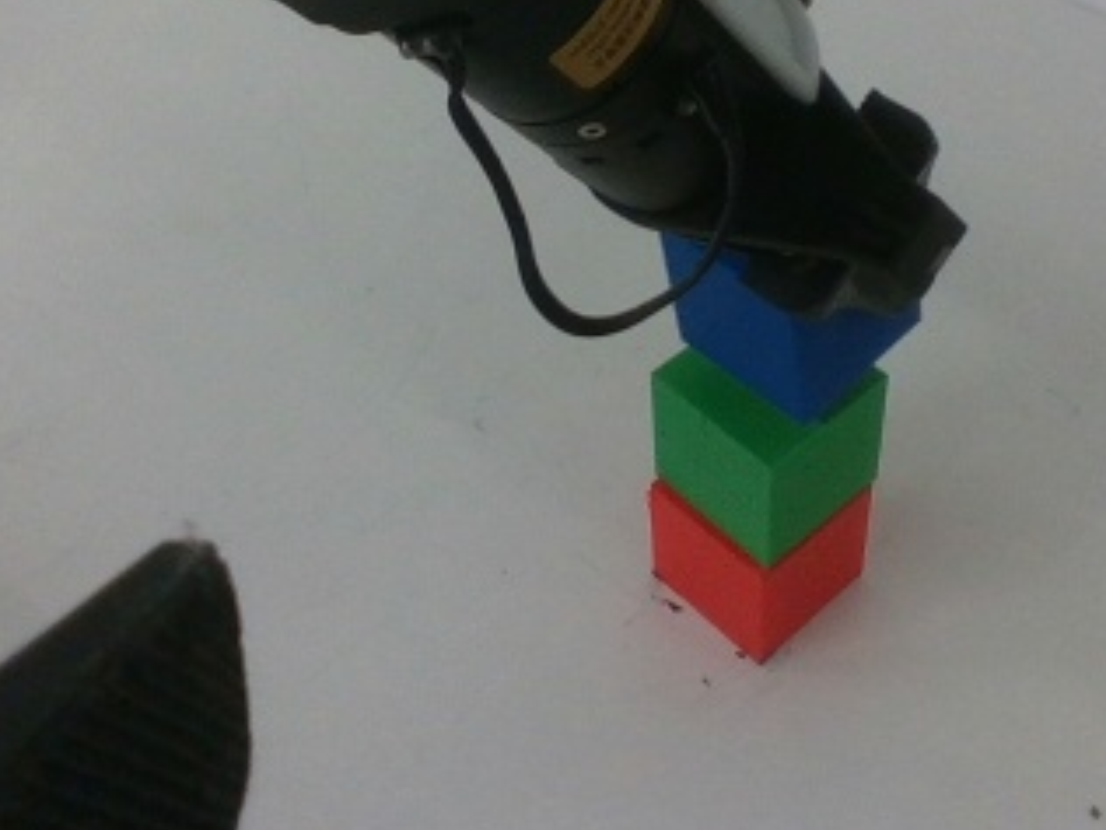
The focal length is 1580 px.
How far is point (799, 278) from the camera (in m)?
0.39
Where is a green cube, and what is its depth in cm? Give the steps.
Pixel: (764, 471)
Edge pixels: (656, 451), (872, 472)
Apparent span = √((872 − 656)² + (472 − 451)²) = 217 px
Real span ≈ 6.6 cm
Depth = focal length × real span / apparent span = 1580 × 6.6 / 217 = 48.1 cm
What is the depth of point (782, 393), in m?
0.43
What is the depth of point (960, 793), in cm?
47.9
